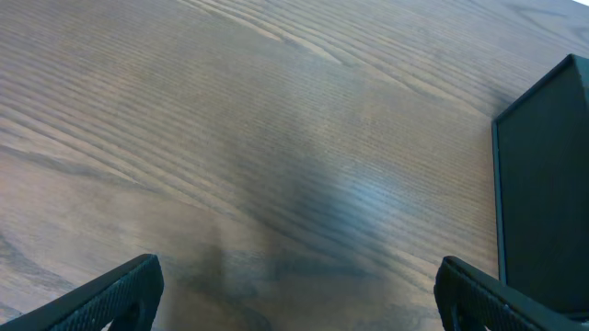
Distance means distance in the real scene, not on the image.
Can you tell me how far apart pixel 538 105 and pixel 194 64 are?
10.93 inches

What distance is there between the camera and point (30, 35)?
0.236 meters

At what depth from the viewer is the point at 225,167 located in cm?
20.9

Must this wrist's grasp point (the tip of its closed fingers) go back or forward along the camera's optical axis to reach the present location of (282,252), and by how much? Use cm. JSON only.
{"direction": "forward", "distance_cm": 9.1}

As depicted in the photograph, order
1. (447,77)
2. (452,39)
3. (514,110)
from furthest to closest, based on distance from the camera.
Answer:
(452,39)
(447,77)
(514,110)

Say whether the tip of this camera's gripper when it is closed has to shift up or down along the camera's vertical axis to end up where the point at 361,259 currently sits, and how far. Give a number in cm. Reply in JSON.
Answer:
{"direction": "down", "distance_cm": 2.7}

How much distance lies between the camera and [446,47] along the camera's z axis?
1.095 ft

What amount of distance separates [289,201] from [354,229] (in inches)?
1.89

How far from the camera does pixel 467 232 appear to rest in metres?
0.218

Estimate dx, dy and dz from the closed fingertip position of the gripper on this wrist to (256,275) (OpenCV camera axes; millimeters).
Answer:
(-23, 31, 82)

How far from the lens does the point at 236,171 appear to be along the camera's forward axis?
209 millimetres

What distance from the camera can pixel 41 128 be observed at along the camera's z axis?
19.8cm

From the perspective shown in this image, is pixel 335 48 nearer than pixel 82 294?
No

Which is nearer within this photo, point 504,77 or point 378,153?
point 378,153

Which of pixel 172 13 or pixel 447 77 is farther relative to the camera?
pixel 447 77

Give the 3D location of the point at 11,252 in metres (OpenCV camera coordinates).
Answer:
(-0.154, 0.047, 0.160)

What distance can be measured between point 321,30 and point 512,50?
240mm

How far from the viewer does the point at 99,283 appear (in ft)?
0.235

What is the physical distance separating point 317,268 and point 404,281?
0.190ft

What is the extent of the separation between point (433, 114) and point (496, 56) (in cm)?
14.9

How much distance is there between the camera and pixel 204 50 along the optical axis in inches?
10.33

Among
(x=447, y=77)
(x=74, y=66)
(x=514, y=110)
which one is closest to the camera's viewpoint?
(x=74, y=66)

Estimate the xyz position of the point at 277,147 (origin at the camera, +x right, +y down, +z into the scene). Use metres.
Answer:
(-0.014, -0.014, 0.225)

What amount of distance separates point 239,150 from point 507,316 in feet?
0.597

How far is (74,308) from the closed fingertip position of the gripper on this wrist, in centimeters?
5.7

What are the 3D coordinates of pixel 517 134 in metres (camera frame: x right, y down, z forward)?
(0.180, -0.026, 0.241)

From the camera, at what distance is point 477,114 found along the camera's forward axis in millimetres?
285
